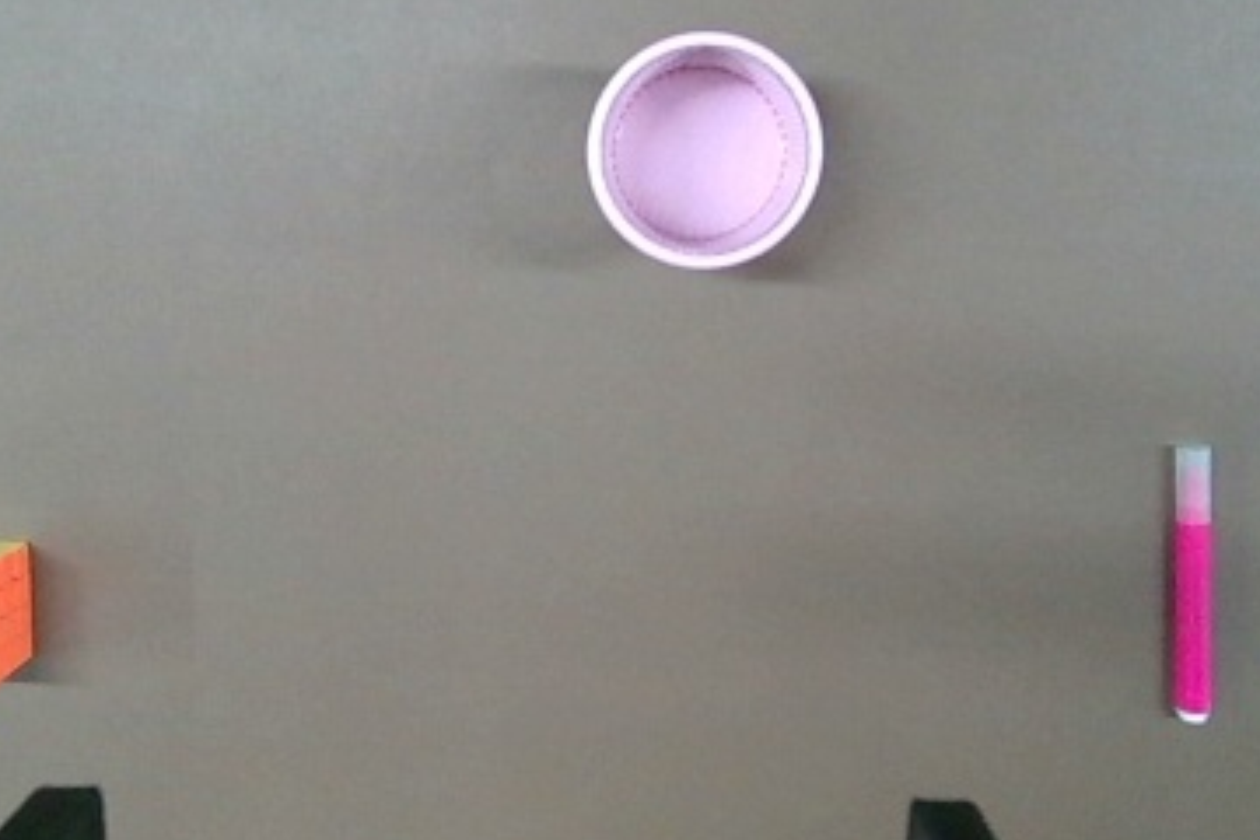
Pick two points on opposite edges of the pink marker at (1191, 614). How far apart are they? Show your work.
Physical span ~ 13.1 cm
Opposite edges: (1191, 446), (1191, 722)
Apparent span = 722 - 446 = 276 px
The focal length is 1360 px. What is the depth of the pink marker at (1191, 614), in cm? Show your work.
Depth = focal length * physical span / apparent span = 1360 * 13.1 / 276 = 64.6 cm
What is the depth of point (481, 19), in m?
0.614
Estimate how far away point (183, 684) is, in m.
0.671
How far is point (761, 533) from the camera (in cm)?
64.3
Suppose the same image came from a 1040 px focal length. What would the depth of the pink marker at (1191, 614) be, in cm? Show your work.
Depth = focal length * physical span / apparent span = 1040 * 13.1 / 276 = 49.4 cm
